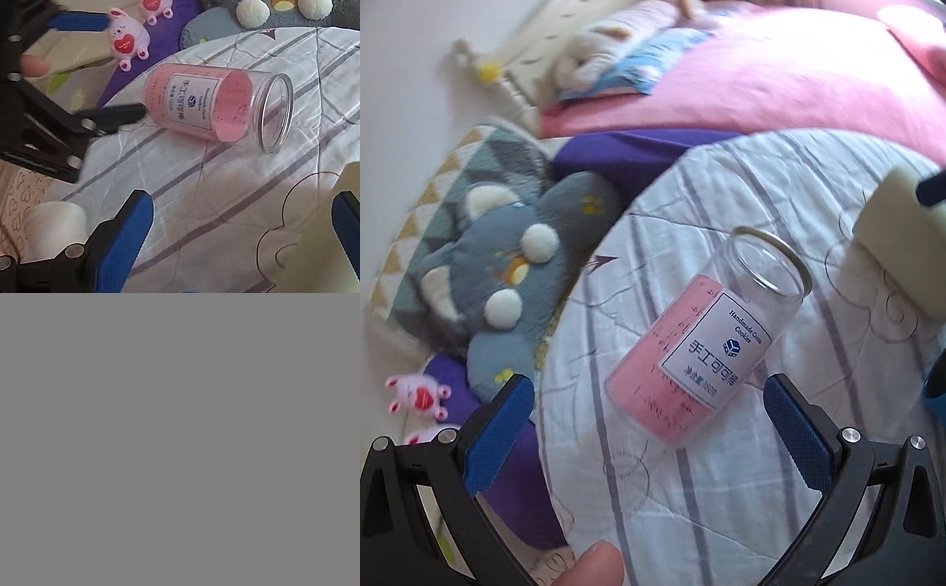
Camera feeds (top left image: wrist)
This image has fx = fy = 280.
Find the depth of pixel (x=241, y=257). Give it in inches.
As far as I can tell, pixel (x=241, y=257) is 7.8 inches from the camera.
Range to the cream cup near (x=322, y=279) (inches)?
The cream cup near (x=322, y=279) lies at roughly 4.4 inches from the camera.
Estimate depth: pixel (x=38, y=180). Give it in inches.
From the viewpoint of this photo, pixel (x=38, y=180) is 46.3 inches away.
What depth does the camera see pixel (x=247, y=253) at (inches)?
Pixel (x=247, y=253) lies at roughly 7.7 inches from the camera.
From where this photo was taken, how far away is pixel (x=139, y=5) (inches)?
Pixel (x=139, y=5) lies at roughly 30.7 inches from the camera.
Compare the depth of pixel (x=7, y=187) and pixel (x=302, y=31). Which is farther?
Seen from the camera, of pixel (x=7, y=187) and pixel (x=302, y=31) the further one is pixel (x=7, y=187).
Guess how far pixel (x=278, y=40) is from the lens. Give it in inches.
The distance from the camera to pixel (x=278, y=40) is 11.9 inches.
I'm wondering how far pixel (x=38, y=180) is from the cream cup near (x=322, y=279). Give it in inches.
A string stretched from the cream cup near (x=322, y=279) to pixel (x=38, y=180) would measure 51.2 inches.
